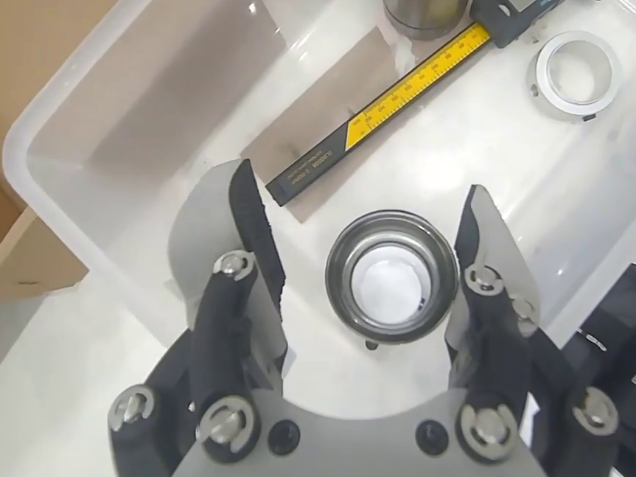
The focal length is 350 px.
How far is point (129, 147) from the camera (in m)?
0.17
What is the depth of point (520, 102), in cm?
21.0
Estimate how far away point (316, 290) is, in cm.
20.9
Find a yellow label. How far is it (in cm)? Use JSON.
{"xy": [474, 35], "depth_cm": 20.8}
